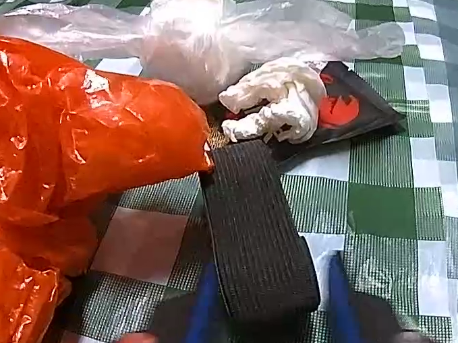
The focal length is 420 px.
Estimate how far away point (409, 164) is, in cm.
17.6
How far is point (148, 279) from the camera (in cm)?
14.3
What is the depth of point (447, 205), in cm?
16.0
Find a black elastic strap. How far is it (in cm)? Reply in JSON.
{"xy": [266, 275], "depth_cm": 11.1}
